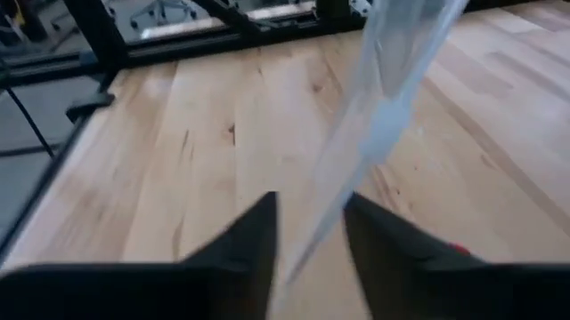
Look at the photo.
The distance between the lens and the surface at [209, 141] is 0.300 metres.
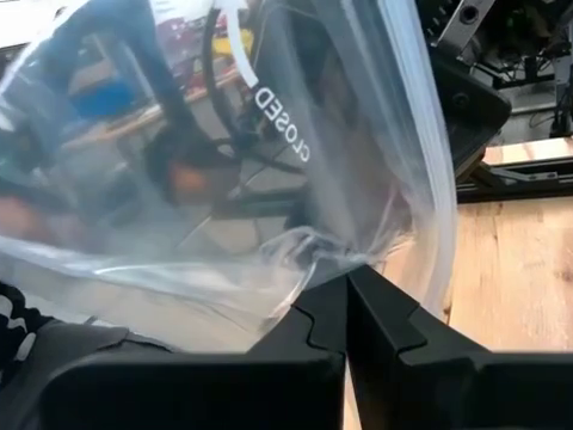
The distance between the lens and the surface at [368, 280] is 0.087 metres.
